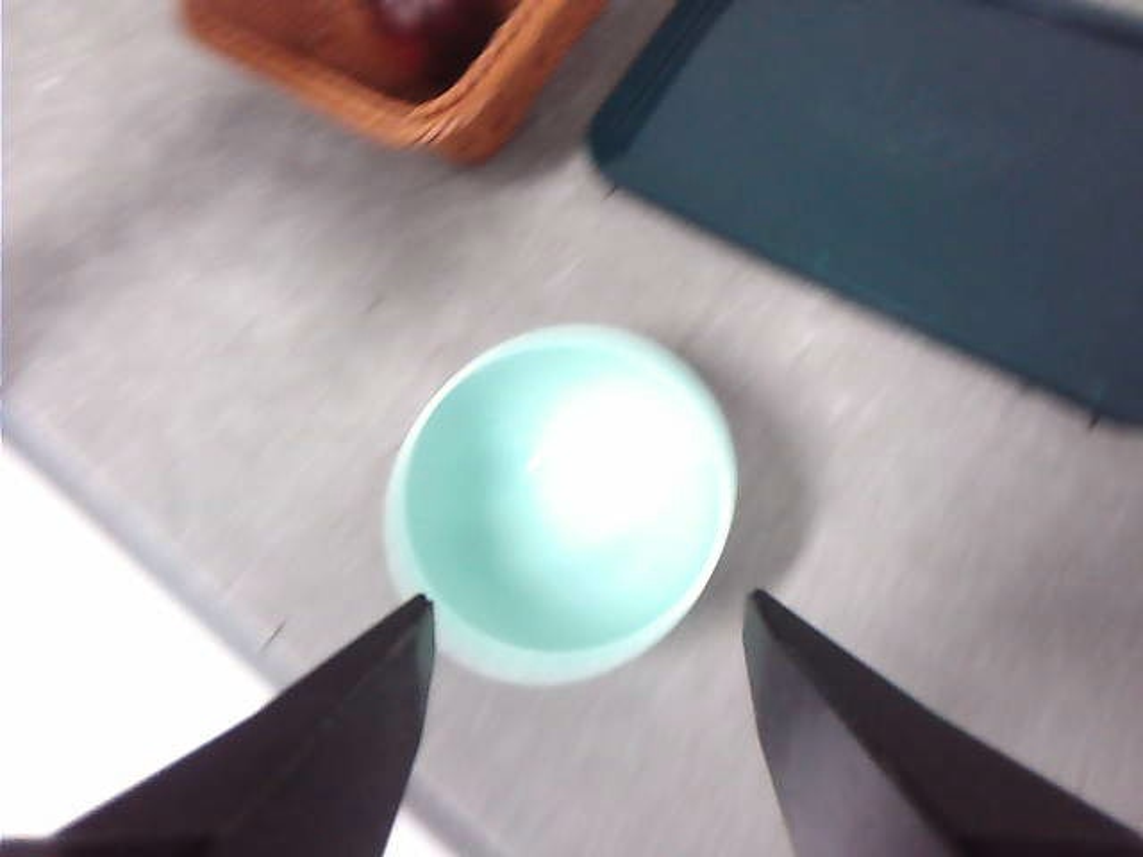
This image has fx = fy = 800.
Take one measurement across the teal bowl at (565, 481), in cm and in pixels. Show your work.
True size ~ 11.8 cm
Opposite edges: (465, 368), (661, 637)
Size in the image = sqrt((661 - 465)**2 + (637 - 368)**2) = 333 px
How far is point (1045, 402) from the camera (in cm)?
29.2
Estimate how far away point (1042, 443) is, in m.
0.289
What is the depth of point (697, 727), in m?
0.289
